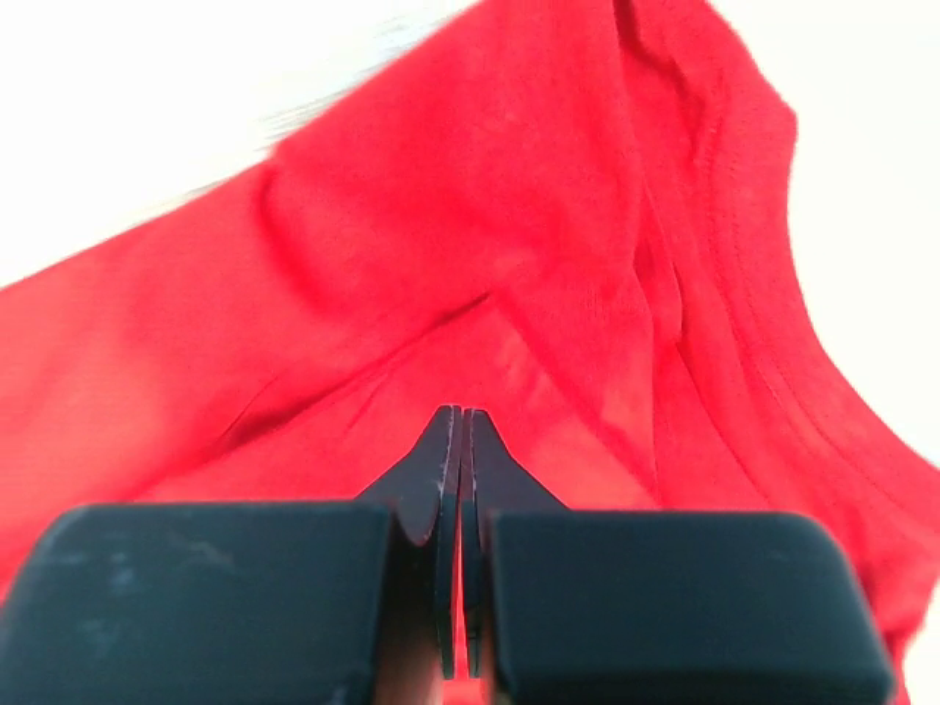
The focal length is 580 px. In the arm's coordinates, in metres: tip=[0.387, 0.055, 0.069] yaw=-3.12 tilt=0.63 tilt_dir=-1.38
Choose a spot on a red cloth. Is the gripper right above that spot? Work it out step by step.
Red cloth: at (530, 228)
Where the gripper would land: (480, 372)
Gap right in the image ≈ 0.016 m
Gap up in the image ≈ 0.048 m
Image right, in the arm's axes = (cos(yaw), sin(yaw)) = (cos(-3.12), sin(-3.12)) = (-1.000, -0.022)
Image up, in the arm's axes = (-sin(yaw), cos(yaw)) = (0.022, -1.000)
Move = gap right × image right + gap up × image up = 0.016 × (-1.000, -0.022) + 0.048 × (0.022, -1.000) = (-0.015, -0.048) m
New position = tip + move = (0.387, 0.055) + (-0.015, -0.048) = (0.372, 0.007) m
Distance to move = √((-0.015)² + (-0.048)²) = 0.050 m
Lined up (within 0.02 m)? 0.050 ≥ 0.02, so no
